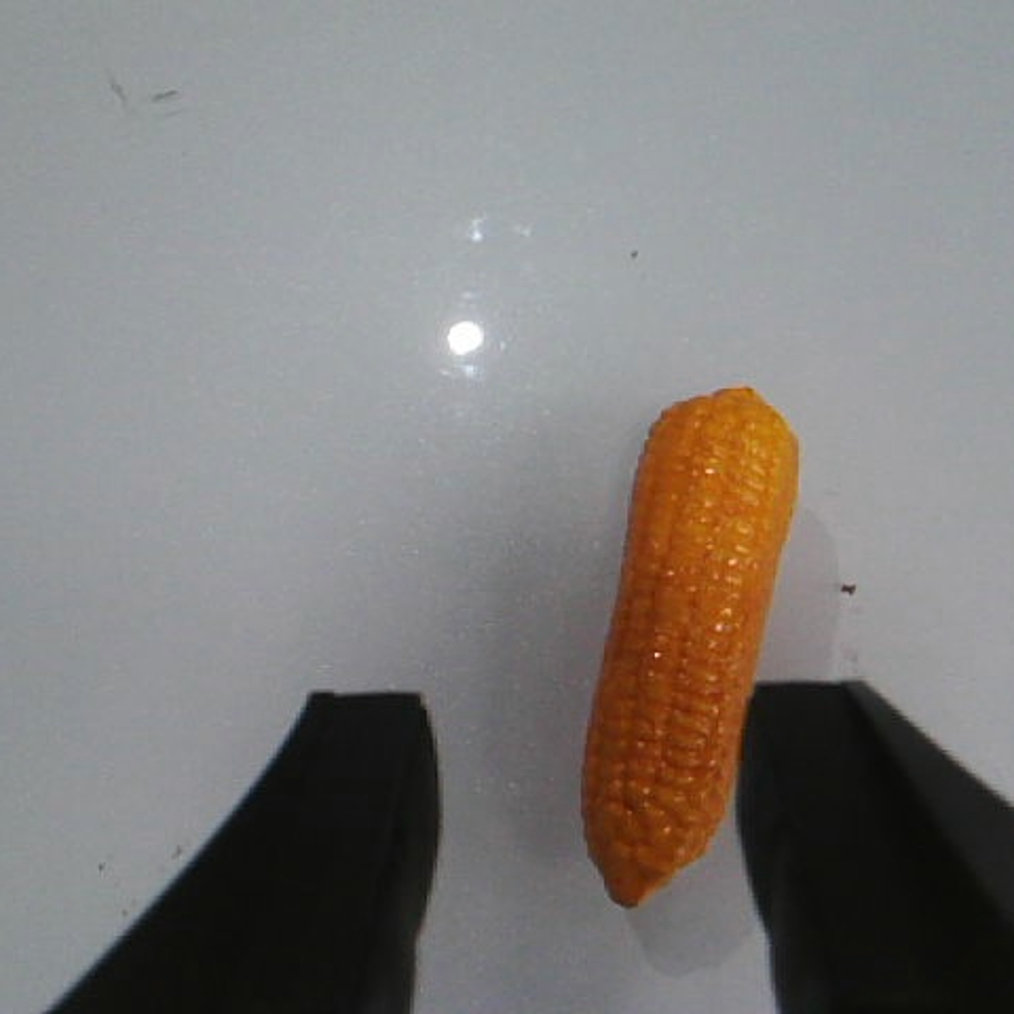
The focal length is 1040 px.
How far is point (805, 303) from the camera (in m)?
0.337
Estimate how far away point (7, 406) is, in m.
0.363
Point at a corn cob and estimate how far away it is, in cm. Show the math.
Pixel: (712, 497)
Edges: (637, 903), (734, 390)
Size in pixels = √((734 - 637)² + (903 - 390)²) = 522 px
True size ≈ 13.4 cm
Depth = focal length · true size / size in pixels = 1040 · 13.4 / 522 = 26.7 cm
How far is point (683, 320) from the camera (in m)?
0.341
